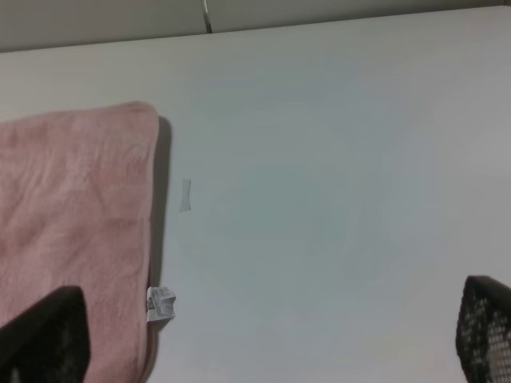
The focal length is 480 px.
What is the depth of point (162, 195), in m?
0.480
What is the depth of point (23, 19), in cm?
63.2
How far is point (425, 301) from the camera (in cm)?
38.9
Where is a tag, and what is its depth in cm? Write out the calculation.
Pixel: (161, 303)
Opposite edges: (161, 287), (161, 321)
Apparent size = 321 − 287 = 34 px
True size ≈ 2.8 cm
Depth = focal length × true size / apparent size = 480 × 2.8 / 34 = 39.5 cm
